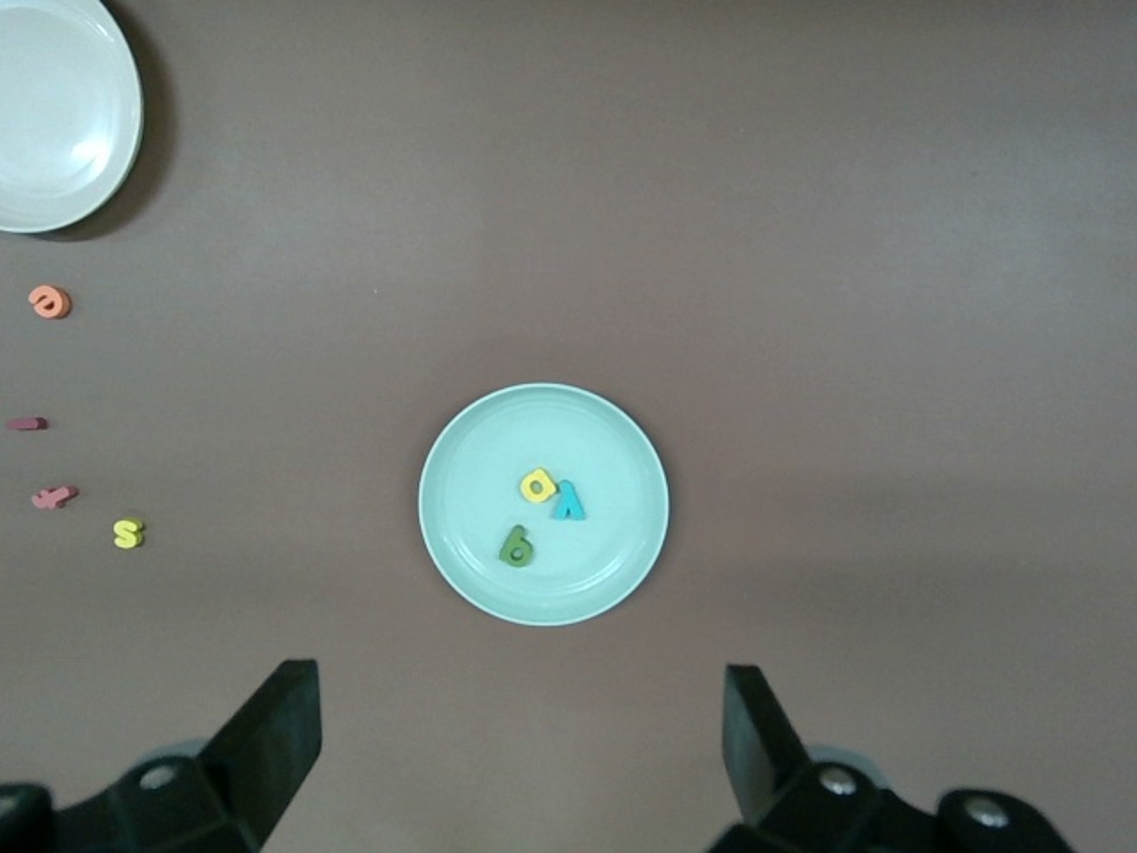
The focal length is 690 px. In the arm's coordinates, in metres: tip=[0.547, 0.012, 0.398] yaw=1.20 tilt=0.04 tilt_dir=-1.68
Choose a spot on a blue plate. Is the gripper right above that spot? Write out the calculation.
Blue plate: pixel (565, 430)
Where the gripper would land: (575, 441)
Gap right in the picture ≈ -0.008 m
Gap up in the picture ≈ 0.009 m
Picture right, in the arm's axes = (cos(yaw), sin(yaw)) = (cos(1.20), sin(1.20)) = (0.362, 0.932)
Picture up, in the arm's axes = (-sin(yaw), cos(yaw)) = (-0.932, 0.362)
Move = gap right × picture right + gap up × picture up = -0.008 × (0.362, 0.932) + 0.009 × (-0.932, 0.362) = (-0.011, -0.004) m
Target = tip + move = (0.547, 0.012) + (-0.011, -0.004) = (0.536, 0.008) m
Distance to move = √((-0.011)² + (-0.004)²) = 0.012 m
Lined up (within 0.02 m)? 0.012 < 0.02, so yes
